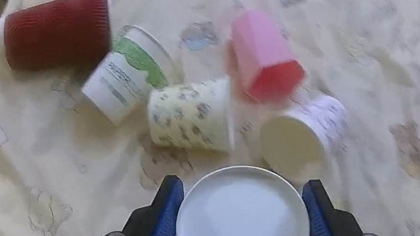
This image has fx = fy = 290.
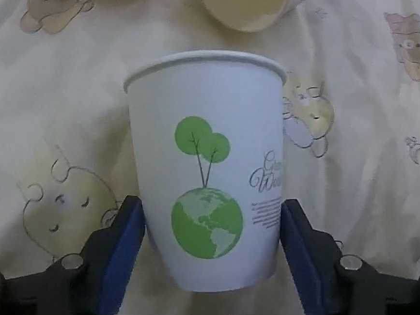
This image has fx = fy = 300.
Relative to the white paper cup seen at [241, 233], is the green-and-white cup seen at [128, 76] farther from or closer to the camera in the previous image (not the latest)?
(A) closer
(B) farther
(B) farther

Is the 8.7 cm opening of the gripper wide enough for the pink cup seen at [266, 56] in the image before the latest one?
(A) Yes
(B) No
(A) Yes

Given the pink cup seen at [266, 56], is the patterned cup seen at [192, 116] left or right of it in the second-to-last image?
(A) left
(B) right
(A) left

